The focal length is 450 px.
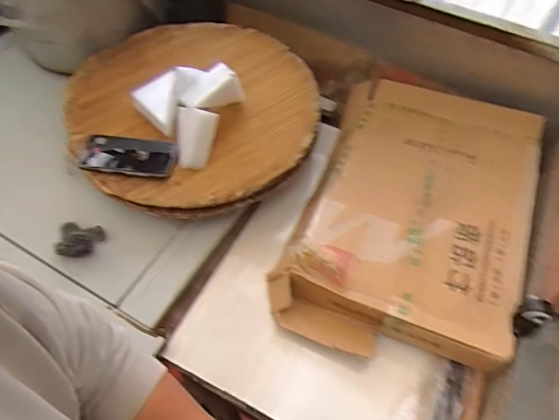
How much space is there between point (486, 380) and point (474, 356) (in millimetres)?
53

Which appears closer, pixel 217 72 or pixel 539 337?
pixel 539 337

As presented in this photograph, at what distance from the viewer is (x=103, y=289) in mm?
731

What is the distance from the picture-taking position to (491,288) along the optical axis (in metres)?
0.673

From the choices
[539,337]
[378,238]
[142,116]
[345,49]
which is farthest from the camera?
[345,49]

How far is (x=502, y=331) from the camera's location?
629 millimetres

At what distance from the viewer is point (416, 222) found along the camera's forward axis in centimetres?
76.6

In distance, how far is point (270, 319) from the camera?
720mm

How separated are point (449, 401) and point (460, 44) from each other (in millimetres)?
646

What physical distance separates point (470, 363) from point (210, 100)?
1.900ft

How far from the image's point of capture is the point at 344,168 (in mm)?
847

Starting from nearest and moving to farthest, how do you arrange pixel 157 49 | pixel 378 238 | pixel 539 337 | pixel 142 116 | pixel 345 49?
1. pixel 539 337
2. pixel 378 238
3. pixel 142 116
4. pixel 157 49
5. pixel 345 49

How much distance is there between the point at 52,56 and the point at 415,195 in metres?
0.793

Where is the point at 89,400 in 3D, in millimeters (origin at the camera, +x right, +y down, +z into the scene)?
(-179, 179, 422)

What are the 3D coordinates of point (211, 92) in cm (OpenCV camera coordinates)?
(-11.4, -19.5, 74.7)

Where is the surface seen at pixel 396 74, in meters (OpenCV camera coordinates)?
(0.266, -0.308, 1.015)

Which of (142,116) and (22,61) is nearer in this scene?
(142,116)

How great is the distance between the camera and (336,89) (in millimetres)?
1068

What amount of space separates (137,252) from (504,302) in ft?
1.935

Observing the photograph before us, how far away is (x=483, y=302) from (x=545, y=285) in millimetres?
90

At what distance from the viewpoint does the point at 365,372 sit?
69.9cm

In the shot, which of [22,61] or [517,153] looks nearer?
[517,153]

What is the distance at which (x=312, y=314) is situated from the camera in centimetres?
70.0
